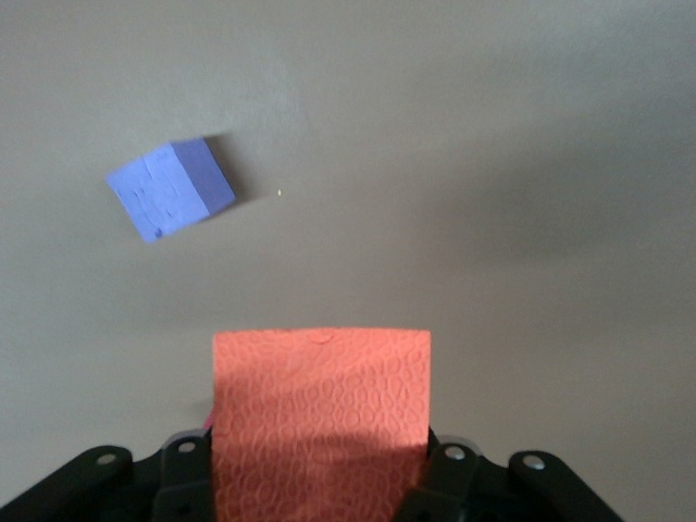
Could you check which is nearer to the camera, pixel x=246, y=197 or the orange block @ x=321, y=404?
orange block @ x=321, y=404
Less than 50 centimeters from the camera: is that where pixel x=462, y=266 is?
Yes.
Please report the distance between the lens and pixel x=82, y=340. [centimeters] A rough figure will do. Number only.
45
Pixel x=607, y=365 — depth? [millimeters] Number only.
403
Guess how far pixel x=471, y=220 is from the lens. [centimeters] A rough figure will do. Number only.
36
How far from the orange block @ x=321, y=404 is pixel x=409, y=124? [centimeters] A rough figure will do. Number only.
28
